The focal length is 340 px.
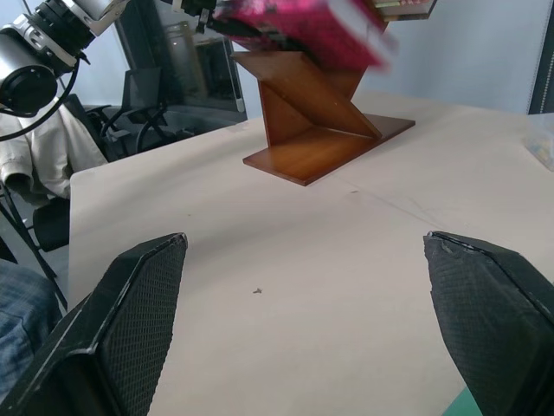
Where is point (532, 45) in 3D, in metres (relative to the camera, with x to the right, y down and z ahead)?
(0.538, -0.340, 0.686)

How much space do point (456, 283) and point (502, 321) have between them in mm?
18

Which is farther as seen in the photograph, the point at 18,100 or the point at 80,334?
the point at 18,100

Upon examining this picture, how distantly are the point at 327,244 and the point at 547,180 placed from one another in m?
0.29

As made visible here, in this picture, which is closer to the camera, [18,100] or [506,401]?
[506,401]

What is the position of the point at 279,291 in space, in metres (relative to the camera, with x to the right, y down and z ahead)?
(0.007, 0.079, 0.329)

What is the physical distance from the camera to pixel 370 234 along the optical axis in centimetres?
38.1

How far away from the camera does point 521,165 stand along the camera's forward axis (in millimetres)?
452

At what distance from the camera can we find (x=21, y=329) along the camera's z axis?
559 mm

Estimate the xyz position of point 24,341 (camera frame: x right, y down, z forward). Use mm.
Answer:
(-411, 217, 555)

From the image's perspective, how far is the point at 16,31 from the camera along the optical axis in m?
0.37

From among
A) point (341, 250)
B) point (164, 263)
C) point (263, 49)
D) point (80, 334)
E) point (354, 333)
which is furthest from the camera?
point (263, 49)

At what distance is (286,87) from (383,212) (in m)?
0.29

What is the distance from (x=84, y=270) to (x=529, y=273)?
0.47 metres

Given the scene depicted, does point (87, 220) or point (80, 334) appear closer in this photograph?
point (80, 334)

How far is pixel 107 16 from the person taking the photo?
380 millimetres

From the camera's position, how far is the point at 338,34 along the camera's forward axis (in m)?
0.40

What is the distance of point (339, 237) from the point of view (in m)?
0.39

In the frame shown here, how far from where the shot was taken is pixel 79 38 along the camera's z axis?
0.39m

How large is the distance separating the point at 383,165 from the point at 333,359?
342 millimetres

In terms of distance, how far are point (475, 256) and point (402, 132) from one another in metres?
0.59

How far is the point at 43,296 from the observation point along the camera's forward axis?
61.9cm

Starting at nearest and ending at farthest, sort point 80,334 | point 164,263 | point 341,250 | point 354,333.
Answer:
point 80,334
point 164,263
point 354,333
point 341,250
